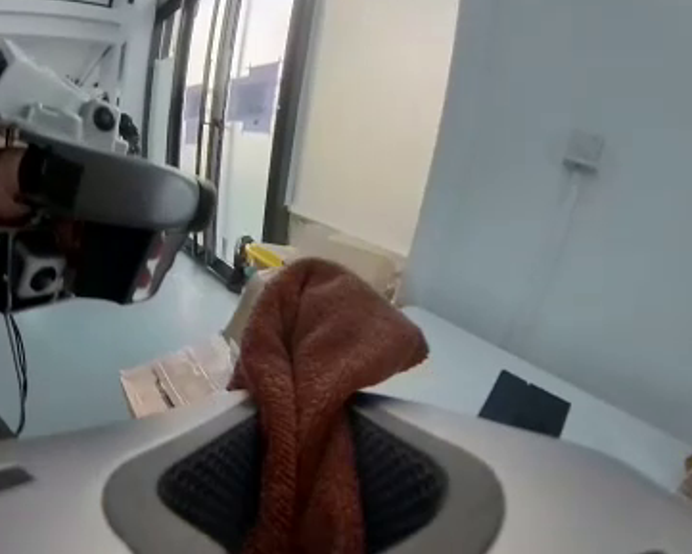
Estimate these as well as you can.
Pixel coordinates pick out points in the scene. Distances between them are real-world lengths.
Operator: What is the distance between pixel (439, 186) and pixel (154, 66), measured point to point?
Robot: Roughly 334.2 centimetres
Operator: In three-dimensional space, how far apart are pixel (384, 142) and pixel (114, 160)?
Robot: Roughly 120.6 centimetres
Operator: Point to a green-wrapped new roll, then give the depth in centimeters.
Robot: No green-wrapped new roll in view, so I can't say.
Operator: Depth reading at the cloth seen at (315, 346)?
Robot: Roughly 10.6 centimetres
